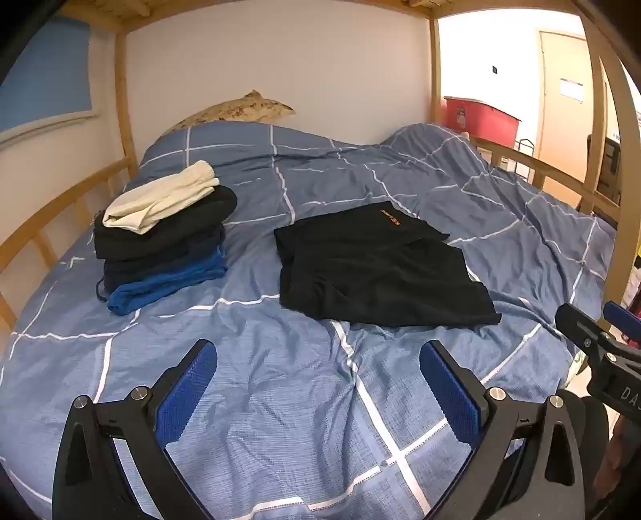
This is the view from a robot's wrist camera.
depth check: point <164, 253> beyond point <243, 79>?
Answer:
Nope.
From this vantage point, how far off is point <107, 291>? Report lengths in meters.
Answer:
Around 0.338 m.
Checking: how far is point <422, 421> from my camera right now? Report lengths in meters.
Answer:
Maybe 0.186 m.
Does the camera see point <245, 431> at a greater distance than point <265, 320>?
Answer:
Nope.
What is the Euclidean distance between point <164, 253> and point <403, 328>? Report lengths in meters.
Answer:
The distance is about 0.389 m.
